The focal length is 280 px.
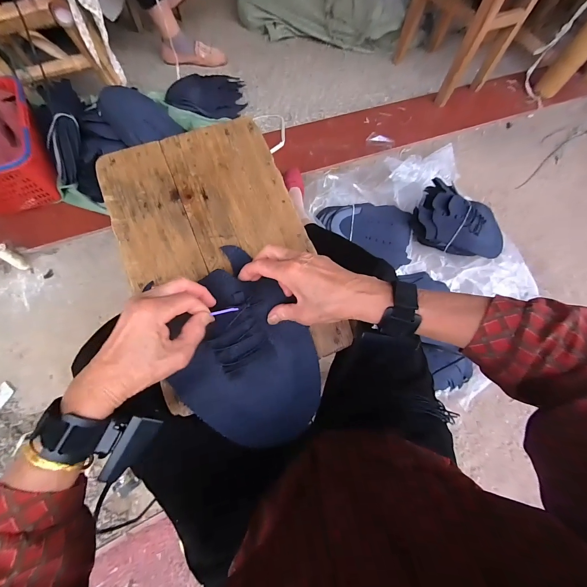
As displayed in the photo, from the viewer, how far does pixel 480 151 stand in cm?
96.3

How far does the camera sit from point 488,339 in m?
0.26

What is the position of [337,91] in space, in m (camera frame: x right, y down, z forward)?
(0.167, -0.761, 1.056)

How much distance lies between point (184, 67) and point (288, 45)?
17.04 inches

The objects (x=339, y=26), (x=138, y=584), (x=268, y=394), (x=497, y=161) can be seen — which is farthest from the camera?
(x=339, y=26)

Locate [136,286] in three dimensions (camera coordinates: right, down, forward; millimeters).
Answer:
(-201, -9, 357)

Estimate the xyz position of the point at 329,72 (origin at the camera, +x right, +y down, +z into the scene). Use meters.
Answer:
(0.140, -0.868, 1.099)

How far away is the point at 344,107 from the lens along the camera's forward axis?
40.51 inches

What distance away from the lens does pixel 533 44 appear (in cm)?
104.3

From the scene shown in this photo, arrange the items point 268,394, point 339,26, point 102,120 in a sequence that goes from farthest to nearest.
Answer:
point 339,26 > point 102,120 > point 268,394

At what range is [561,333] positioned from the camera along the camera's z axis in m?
0.23

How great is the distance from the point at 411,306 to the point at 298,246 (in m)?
0.17

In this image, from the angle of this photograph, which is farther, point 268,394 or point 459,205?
point 459,205

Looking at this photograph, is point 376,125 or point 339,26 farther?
point 339,26

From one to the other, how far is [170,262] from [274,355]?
0.603 feet

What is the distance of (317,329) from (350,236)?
0.53m

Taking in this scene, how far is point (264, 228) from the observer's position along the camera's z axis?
390 millimetres

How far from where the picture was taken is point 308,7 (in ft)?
3.58

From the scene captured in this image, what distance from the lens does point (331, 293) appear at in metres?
0.29

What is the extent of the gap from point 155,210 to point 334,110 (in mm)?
911

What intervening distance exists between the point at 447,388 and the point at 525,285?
1.359 feet

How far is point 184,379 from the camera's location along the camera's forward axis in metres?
0.32

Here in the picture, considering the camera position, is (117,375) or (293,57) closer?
(117,375)
